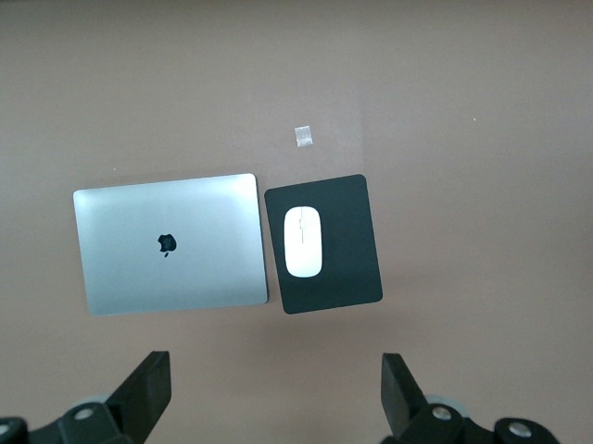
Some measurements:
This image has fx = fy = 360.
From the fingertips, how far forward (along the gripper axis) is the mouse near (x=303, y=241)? 40 centimeters.
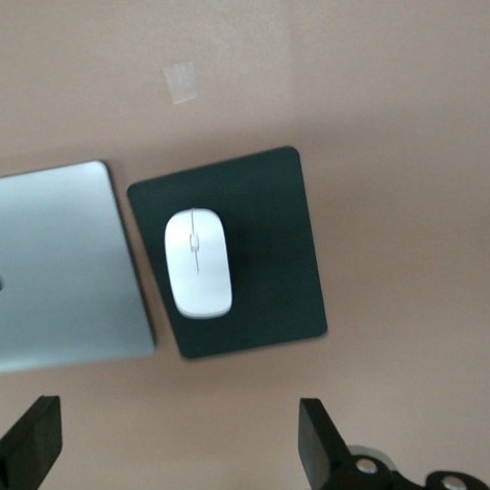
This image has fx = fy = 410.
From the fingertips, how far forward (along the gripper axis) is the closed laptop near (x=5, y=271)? 24 centimeters.
